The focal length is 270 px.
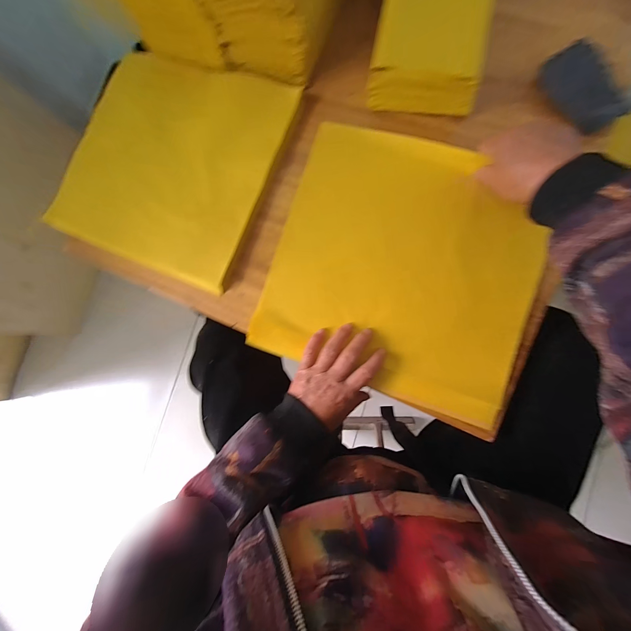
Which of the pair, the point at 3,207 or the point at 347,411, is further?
the point at 3,207

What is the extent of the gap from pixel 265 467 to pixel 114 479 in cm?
156.9

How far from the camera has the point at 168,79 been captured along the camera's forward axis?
0.404 metres

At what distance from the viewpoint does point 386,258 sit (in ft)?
1.137

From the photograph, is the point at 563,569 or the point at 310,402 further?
the point at 310,402

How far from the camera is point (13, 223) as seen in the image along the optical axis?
0.745 meters

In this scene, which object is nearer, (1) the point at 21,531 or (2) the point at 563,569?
(2) the point at 563,569

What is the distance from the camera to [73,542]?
44.42 inches

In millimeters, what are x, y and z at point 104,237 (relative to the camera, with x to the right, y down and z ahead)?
(-316, -116, 400)

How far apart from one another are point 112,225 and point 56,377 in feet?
3.114

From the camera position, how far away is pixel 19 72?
0.791 metres

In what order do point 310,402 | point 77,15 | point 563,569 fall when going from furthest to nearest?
point 77,15 > point 310,402 > point 563,569

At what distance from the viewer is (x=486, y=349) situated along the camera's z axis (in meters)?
0.318

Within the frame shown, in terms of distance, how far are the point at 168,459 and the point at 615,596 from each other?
1696 mm

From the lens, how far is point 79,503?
47.48 inches

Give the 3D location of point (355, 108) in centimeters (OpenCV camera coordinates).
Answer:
(5.7, -29.2, 37.6)

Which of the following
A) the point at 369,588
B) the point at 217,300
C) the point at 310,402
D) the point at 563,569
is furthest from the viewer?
the point at 217,300

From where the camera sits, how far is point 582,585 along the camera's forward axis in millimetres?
142

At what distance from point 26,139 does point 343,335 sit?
3.885 feet

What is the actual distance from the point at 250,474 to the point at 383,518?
0.444 ft

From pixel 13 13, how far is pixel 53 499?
1.761m

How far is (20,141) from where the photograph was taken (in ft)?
2.636

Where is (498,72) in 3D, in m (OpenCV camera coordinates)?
(0.243, -0.322, 0.355)
